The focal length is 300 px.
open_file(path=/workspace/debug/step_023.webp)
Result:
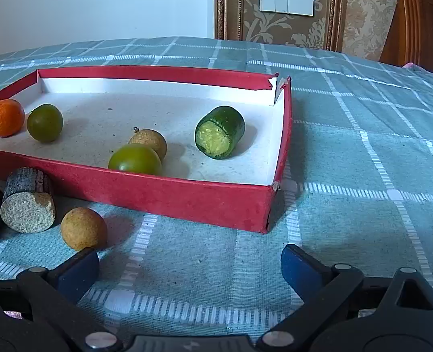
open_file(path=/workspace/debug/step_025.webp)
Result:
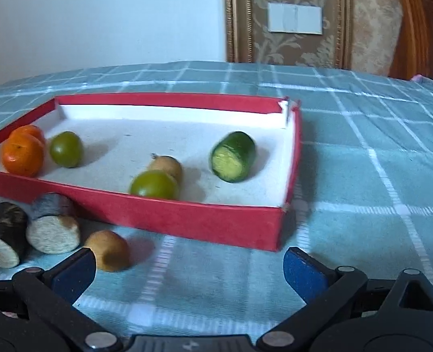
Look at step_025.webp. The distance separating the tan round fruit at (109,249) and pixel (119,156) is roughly 0.143 meters.
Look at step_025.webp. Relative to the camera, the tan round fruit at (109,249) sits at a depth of 0.158 meters.
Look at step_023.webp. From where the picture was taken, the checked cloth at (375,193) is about 0.208 meters away.
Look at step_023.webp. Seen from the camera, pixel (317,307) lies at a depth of 0.069 meters.
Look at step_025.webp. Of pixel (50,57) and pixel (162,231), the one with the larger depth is pixel (50,57).
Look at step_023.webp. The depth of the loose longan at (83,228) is 0.145 meters.
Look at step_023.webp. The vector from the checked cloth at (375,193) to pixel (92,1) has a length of 0.889 meters.
